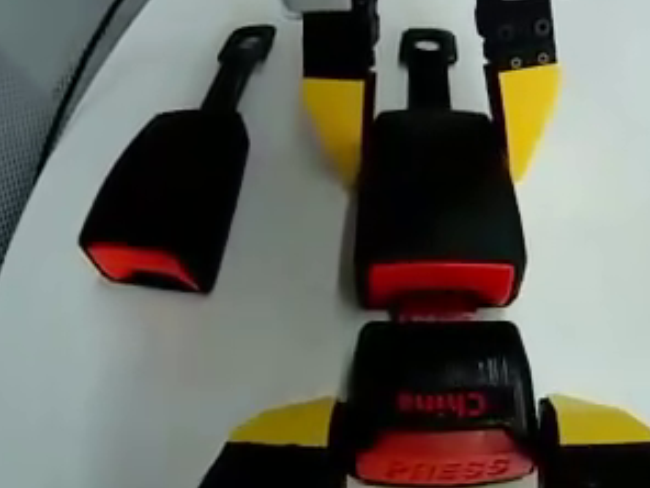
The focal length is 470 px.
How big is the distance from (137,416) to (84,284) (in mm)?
63

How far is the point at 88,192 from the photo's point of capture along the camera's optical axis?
0.21 meters

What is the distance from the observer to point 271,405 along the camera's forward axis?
0.14 metres

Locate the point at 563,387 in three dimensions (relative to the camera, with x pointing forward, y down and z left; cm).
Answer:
(12.9, 4.7, -7.3)

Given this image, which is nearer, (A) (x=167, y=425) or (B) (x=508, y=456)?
(B) (x=508, y=456)

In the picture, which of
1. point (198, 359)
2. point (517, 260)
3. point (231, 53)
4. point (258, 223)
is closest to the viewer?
point (517, 260)

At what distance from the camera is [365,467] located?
11.2cm

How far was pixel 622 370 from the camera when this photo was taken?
0.417 feet

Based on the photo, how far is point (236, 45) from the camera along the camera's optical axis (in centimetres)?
23.3

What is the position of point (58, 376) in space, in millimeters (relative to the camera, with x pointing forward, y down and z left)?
(159, 53, 109)

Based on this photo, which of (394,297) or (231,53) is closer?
(394,297)

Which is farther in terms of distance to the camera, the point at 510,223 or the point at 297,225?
the point at 297,225

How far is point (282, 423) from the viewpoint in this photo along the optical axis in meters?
0.10

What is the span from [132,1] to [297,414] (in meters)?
0.33

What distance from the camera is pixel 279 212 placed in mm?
183

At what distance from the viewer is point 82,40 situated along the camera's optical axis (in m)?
0.27

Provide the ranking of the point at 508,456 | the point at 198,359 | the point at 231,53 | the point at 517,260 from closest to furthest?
the point at 508,456 < the point at 517,260 < the point at 198,359 < the point at 231,53

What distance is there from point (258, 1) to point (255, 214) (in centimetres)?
17.2

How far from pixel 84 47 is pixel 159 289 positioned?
206 mm

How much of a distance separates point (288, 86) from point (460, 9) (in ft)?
0.37

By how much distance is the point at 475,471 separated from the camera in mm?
107

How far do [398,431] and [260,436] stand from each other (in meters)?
0.04

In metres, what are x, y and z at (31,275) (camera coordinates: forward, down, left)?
(0.187, 0.017, 0.139)
